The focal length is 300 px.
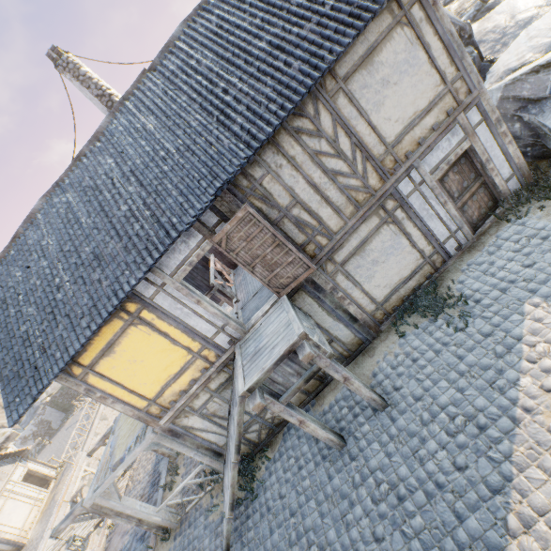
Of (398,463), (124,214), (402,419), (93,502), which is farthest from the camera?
(93,502)

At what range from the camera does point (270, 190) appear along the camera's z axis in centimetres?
662

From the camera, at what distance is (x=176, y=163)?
6531 millimetres

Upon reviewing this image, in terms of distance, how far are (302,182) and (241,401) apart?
4.83 m

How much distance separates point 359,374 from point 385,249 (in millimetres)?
3451

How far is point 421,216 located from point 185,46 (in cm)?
729

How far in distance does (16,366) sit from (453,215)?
11.3m

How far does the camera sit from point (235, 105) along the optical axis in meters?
6.16

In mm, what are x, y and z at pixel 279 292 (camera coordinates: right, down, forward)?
(101, 412, 7352)

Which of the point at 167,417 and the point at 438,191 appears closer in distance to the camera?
the point at 438,191

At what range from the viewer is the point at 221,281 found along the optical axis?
1010cm

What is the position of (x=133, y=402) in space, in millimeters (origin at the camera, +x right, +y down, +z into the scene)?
(-3638, 3261, 7877)

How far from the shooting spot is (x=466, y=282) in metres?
7.41

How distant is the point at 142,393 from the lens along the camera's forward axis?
308 inches

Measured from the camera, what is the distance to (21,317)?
301 inches

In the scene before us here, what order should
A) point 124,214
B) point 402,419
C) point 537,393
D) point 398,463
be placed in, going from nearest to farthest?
1. point 537,393
2. point 398,463
3. point 402,419
4. point 124,214

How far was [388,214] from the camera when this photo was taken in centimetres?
728

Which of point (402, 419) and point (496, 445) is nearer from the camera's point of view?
point (496, 445)

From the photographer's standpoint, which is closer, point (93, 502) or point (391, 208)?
point (391, 208)

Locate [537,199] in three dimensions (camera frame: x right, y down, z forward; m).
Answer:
(6.41, -1.86, 7.14)

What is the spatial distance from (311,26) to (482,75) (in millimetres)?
6637

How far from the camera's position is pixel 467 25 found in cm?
912

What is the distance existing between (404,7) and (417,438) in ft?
28.2
